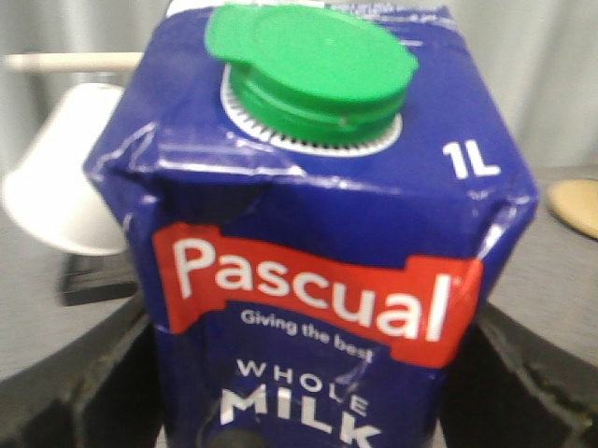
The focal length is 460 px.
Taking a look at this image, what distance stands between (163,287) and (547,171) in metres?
0.597

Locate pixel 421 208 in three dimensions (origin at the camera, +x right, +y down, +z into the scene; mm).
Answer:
(16, 1, 62)

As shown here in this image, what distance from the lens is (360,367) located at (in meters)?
0.078

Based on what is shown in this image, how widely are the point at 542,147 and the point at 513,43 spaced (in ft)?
0.543

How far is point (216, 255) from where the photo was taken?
2.75 inches

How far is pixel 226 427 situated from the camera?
0.303 ft

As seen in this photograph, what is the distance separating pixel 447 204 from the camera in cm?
6.1

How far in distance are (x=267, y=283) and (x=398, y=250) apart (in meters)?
0.021

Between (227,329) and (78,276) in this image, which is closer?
(227,329)

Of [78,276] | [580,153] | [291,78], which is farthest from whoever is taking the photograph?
[580,153]

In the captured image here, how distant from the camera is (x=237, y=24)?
0.071 metres

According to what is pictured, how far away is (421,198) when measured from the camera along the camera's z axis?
2.42 inches

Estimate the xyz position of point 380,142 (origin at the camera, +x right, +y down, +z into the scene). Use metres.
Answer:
(0.012, -0.009, 0.067)

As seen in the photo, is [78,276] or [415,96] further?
[78,276]

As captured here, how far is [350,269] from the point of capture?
6.8 centimetres

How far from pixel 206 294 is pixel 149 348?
25 millimetres

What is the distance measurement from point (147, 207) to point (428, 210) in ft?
0.129

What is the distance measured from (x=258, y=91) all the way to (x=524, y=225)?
41 mm

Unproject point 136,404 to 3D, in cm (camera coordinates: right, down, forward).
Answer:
(-3.1, 3.8, 8.8)

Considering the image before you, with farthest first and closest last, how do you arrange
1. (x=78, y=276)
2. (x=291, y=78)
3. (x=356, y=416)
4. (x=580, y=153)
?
(x=580, y=153)
(x=78, y=276)
(x=356, y=416)
(x=291, y=78)

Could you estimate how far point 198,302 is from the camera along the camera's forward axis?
76 mm

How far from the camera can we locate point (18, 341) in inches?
12.96

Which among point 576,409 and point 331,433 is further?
point 331,433
